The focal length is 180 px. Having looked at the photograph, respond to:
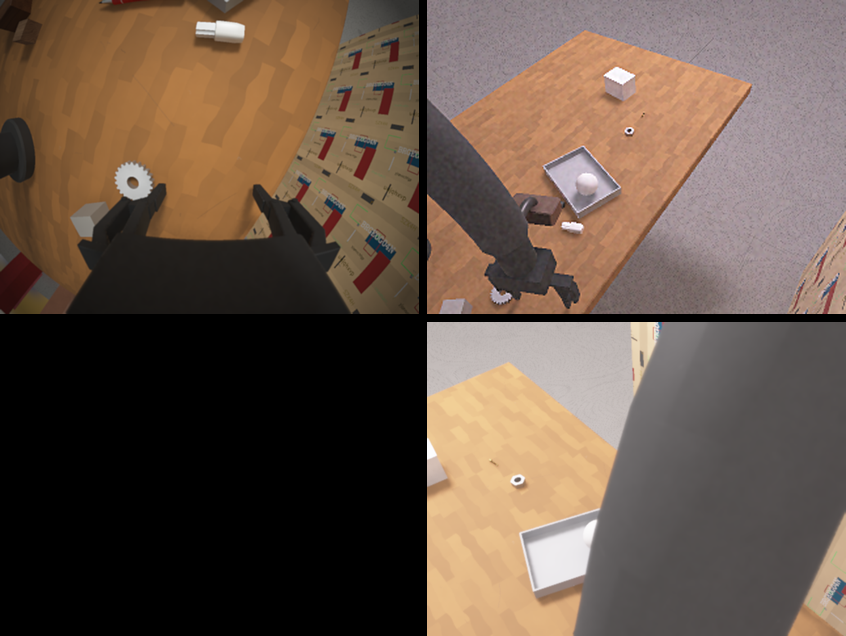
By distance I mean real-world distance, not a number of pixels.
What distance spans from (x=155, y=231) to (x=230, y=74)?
0.17m

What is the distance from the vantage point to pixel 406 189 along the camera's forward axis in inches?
7.92

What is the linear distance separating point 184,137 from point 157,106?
35mm

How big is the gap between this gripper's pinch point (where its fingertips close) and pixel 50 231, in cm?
26.4

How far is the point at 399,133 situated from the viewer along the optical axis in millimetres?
251

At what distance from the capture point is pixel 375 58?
35.3 cm

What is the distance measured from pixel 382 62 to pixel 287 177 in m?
0.63

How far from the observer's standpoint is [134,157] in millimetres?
149

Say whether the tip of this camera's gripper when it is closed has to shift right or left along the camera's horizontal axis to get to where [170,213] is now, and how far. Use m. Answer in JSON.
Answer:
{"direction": "left", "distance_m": 0.038}

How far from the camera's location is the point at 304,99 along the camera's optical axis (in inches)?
5.36

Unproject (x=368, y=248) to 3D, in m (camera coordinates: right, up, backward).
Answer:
(0.356, -0.206, -0.239)

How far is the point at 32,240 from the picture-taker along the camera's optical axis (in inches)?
7.46

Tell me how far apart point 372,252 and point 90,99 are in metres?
0.55

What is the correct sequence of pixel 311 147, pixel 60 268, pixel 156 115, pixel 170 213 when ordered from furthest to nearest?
pixel 311 147 > pixel 60 268 > pixel 170 213 > pixel 156 115

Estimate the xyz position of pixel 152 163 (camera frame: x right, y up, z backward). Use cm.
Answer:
(-5.0, -0.6, -15.0)

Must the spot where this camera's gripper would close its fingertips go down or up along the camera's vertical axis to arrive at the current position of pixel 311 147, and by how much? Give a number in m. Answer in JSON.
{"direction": "up", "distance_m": 0.067}

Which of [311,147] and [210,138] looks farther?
[311,147]

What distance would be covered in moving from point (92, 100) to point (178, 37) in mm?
99

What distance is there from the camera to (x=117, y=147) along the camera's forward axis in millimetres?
147

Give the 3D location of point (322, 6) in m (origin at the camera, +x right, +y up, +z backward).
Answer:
(0.120, 0.159, -0.109)

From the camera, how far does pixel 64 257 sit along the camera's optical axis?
0.630 ft

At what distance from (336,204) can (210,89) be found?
0.49 meters

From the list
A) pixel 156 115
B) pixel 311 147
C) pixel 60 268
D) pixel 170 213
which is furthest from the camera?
pixel 311 147

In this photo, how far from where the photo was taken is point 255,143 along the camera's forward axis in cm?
14.6

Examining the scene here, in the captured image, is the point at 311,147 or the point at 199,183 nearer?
the point at 199,183

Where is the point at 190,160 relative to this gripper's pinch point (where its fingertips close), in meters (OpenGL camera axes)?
(-0.017, 0.024, -0.001)

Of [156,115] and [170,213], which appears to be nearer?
[156,115]
